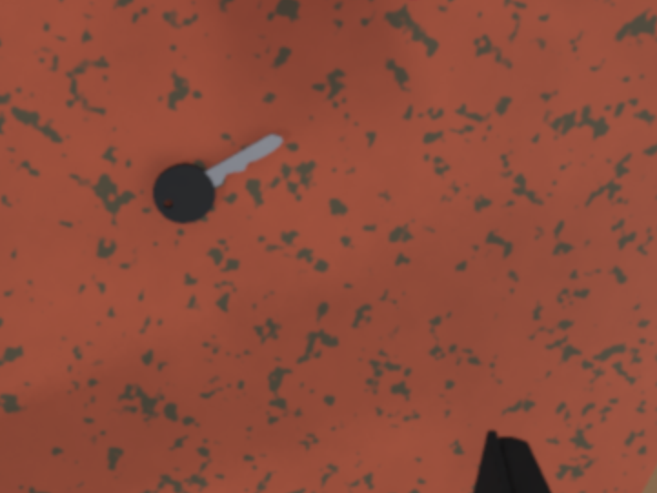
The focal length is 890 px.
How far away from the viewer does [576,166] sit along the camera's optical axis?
398 millimetres

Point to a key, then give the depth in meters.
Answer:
[201,182], 0.365 meters

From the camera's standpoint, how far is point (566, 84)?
1.248 ft

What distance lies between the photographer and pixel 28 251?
366 millimetres

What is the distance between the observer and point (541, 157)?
15.46 inches

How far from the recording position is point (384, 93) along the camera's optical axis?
0.37m

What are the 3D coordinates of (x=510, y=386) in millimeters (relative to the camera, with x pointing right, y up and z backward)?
(88, -68, -442)

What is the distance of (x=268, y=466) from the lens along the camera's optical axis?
435mm

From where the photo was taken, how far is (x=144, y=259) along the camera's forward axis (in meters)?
0.38

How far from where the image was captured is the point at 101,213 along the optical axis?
365 mm
